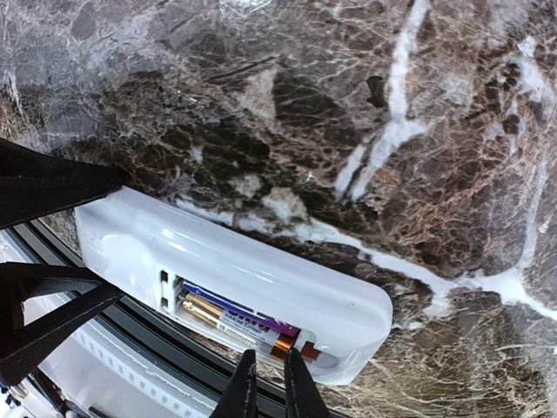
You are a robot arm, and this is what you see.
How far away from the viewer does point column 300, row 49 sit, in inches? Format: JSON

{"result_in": 2.9}

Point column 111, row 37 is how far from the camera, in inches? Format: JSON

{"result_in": 3.5}

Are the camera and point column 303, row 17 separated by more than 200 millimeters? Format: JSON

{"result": false}

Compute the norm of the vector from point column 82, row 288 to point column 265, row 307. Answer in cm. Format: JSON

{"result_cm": 10.4}

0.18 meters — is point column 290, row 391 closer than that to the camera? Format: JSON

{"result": true}

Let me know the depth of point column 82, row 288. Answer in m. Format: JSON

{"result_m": 0.129}

